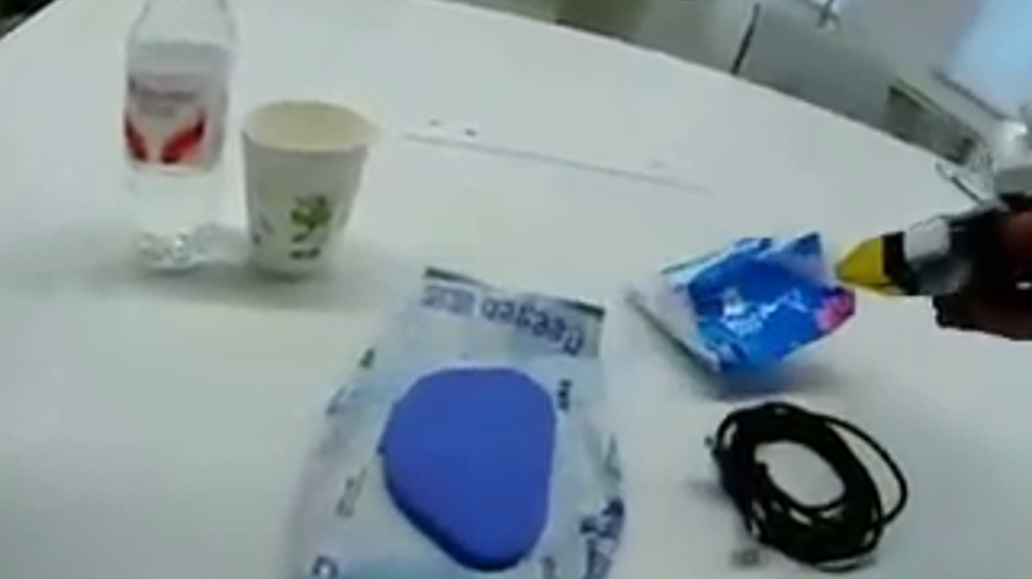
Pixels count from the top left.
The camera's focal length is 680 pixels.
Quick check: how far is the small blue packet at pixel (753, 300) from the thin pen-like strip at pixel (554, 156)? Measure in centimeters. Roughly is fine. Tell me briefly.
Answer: Estimated: 26 centimetres.
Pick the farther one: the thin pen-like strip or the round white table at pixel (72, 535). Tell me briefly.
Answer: the thin pen-like strip
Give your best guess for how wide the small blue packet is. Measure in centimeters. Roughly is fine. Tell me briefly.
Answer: 8 centimetres
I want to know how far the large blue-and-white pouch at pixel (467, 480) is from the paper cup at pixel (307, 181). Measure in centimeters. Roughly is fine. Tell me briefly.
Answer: I'd say 16 centimetres.
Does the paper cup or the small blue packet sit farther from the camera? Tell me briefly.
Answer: The small blue packet is the farther one.
